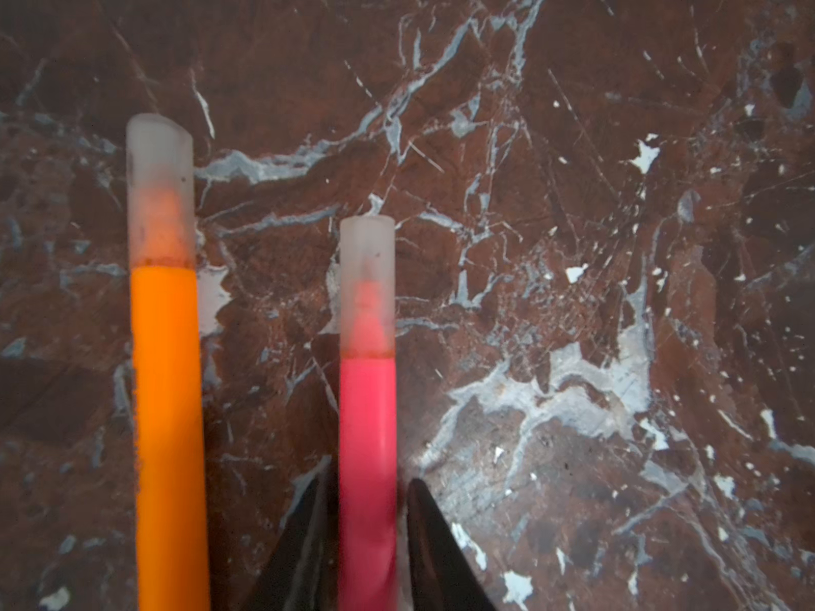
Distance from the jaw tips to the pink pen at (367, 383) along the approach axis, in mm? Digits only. 10
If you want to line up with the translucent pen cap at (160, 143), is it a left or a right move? left
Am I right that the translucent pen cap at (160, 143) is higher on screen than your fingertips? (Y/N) Y
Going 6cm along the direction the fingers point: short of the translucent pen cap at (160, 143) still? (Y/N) N
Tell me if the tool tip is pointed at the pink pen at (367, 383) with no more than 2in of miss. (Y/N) Y
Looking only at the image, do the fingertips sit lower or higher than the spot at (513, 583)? higher
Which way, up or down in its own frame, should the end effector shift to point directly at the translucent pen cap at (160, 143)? up
